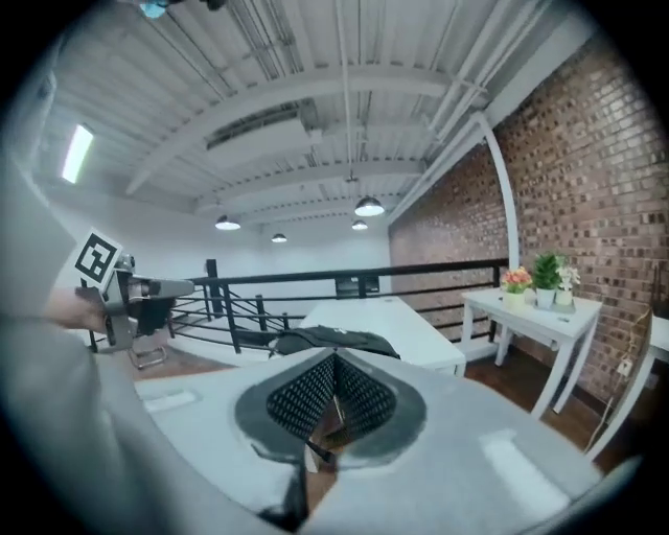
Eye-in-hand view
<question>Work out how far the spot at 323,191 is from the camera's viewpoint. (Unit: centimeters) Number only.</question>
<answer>425.8</answer>
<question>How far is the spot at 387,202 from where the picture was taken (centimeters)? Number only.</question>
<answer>482.0</answer>
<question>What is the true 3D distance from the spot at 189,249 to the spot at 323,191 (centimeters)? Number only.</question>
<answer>396.4</answer>
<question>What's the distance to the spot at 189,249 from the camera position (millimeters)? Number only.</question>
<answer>3215</answer>
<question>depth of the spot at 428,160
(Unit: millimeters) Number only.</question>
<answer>2615</answer>
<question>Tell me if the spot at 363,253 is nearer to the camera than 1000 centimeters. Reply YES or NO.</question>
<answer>YES.</answer>
